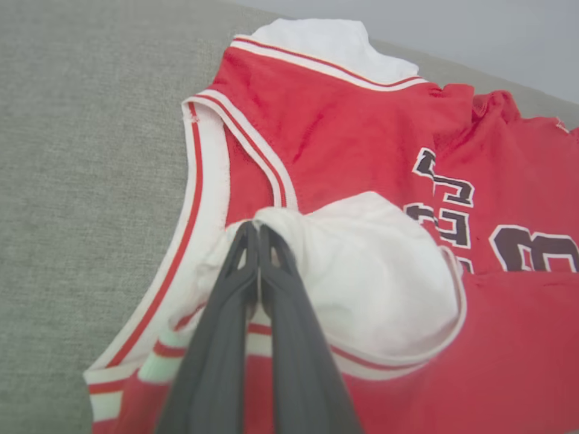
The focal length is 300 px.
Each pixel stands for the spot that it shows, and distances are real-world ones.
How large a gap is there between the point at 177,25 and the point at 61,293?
0.225 meters

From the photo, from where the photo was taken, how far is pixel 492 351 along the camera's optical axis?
0.535ft

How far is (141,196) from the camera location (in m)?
0.148

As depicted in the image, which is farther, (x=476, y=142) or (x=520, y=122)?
(x=520, y=122)

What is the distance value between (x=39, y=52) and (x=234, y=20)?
0.162m

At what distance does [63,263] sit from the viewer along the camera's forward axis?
0.124m

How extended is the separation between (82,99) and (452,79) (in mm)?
336

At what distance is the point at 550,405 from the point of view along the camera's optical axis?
0.161m

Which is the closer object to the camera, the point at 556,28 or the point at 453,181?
the point at 453,181

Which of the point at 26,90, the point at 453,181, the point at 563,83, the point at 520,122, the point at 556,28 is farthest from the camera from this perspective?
the point at 563,83

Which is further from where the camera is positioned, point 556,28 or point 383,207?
point 556,28

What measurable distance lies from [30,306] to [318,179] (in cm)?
15.1

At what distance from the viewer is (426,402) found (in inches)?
5.62

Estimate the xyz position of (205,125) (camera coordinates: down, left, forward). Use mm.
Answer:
(-57, 52, 179)

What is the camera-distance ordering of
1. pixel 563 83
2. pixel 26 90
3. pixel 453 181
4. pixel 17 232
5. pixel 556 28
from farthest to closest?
1. pixel 563 83
2. pixel 556 28
3. pixel 453 181
4. pixel 26 90
5. pixel 17 232

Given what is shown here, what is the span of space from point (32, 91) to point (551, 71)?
76.3 centimetres

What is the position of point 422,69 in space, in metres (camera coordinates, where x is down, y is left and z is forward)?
(-0.154, -0.138, 0.307)

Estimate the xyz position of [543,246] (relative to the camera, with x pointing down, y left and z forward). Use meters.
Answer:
(0.021, -0.176, 0.209)

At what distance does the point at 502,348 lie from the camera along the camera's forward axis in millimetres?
165

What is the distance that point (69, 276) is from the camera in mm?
122

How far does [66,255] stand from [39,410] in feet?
0.196

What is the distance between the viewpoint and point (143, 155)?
0.523 ft

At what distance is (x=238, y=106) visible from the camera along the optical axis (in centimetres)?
18.5
